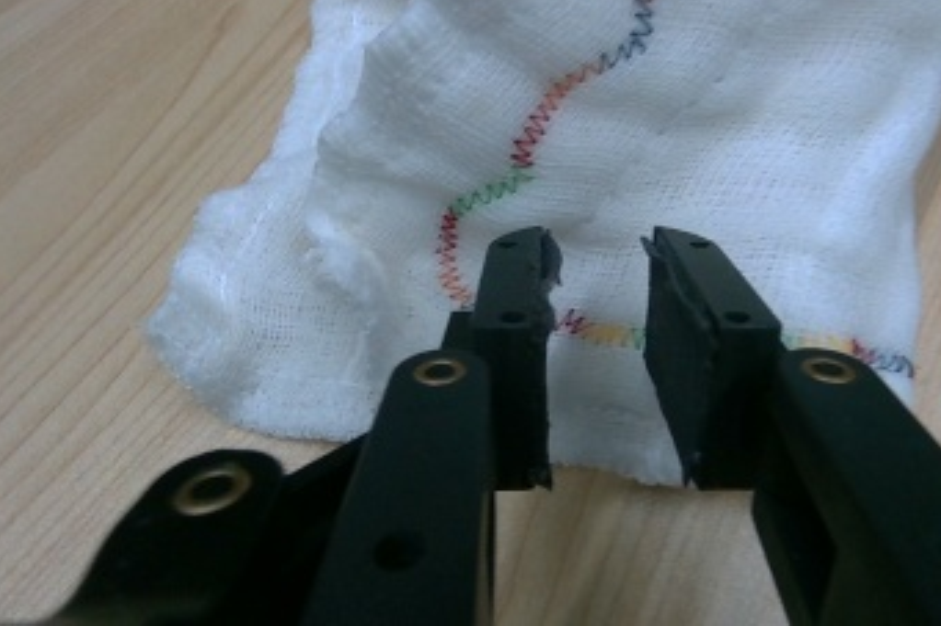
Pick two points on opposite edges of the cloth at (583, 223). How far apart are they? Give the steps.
Actual size ≈ 14.8 cm
Opposite edges: (197, 223), (914, 223)
Apparent size = 914 - 197 = 717 px
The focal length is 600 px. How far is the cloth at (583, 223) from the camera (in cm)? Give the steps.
Depth = focal length × actual size / apparent size = 600 × 14.8 / 717 = 12.4 cm
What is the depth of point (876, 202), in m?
0.111
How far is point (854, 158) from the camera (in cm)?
12.3
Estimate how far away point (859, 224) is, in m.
0.107
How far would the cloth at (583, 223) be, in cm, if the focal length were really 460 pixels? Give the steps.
Depth = focal length × actual size / apparent size = 460 × 14.8 / 717 = 9.5 cm
